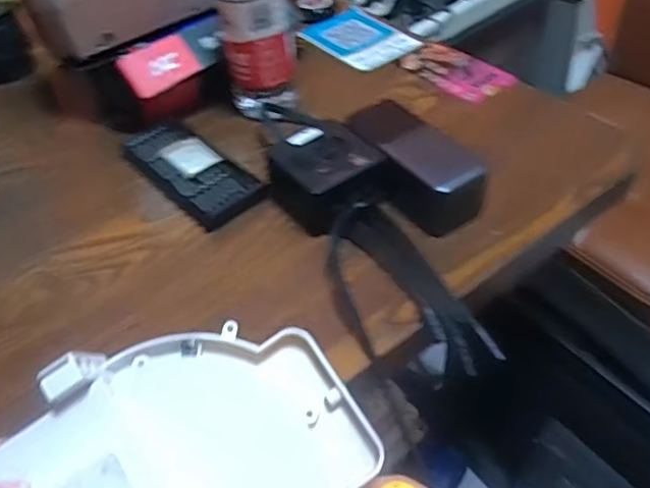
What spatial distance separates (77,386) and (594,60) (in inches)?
47.05

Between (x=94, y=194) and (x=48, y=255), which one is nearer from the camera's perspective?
(x=48, y=255)

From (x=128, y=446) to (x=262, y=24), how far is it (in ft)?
1.299

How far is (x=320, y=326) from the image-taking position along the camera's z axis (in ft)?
1.370

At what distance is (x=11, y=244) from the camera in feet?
1.699

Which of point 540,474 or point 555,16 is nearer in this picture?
point 540,474

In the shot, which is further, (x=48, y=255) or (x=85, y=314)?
(x=48, y=255)

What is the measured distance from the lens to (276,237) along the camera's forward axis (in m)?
0.488

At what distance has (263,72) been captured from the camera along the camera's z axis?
1.840 ft

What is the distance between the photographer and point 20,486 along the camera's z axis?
24.2 cm

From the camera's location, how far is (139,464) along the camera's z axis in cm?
24.8

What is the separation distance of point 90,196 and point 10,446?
0.333 meters

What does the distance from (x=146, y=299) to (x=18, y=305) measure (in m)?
0.100

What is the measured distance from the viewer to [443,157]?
1.526 ft

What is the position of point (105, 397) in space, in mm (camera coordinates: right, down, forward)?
(-95, 67, 256)

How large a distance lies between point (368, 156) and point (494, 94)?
0.698 ft

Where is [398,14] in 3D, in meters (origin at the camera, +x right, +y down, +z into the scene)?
(0.111, -0.344, 0.885)

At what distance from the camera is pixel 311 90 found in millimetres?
640

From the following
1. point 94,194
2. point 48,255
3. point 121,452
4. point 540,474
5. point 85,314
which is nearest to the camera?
point 121,452

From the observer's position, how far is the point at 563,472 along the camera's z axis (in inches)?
31.48

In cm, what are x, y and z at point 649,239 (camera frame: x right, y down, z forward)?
(49.4, -0.6, 89.1)

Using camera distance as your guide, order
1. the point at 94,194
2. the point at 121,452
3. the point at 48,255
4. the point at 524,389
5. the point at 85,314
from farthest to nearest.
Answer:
the point at 524,389 > the point at 94,194 > the point at 48,255 > the point at 85,314 > the point at 121,452

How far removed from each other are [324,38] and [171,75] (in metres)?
0.216
